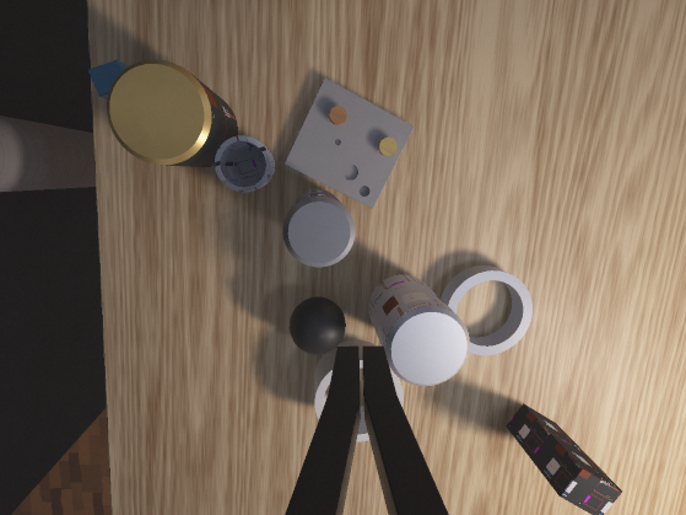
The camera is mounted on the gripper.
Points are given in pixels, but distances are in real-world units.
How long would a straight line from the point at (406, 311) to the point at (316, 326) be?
95mm
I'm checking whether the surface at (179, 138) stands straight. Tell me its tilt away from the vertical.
90 degrees
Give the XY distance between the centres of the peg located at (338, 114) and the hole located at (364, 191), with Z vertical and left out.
79mm
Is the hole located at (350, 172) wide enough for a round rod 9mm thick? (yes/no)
yes
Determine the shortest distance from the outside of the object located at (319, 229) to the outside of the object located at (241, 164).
31mm
